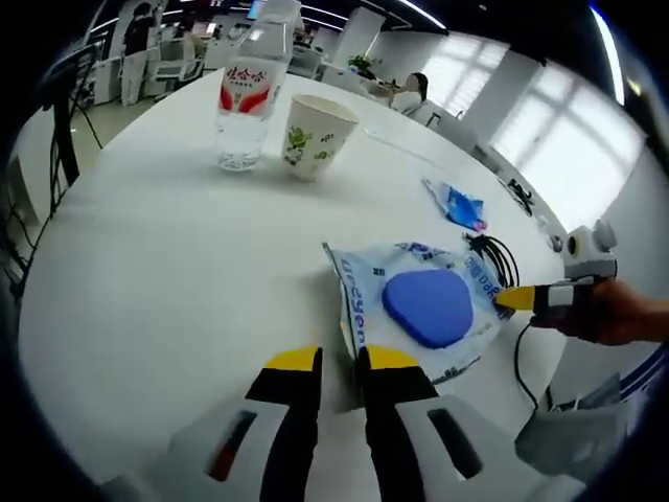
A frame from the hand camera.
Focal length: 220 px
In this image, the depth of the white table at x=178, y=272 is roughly 12 centimetres.
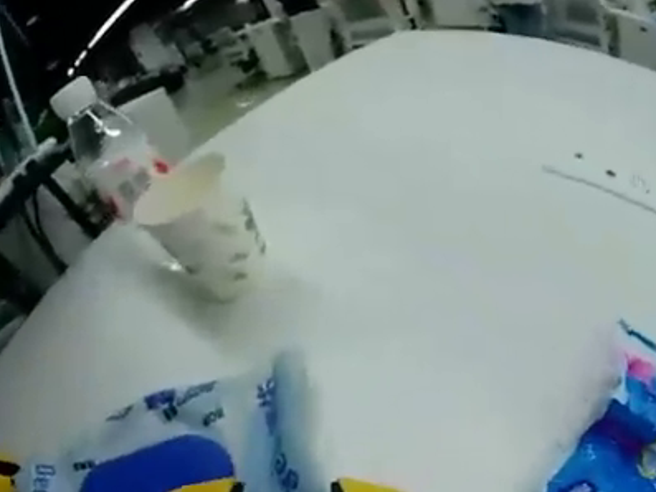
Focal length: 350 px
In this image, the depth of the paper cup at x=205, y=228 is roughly 18 centimetres.
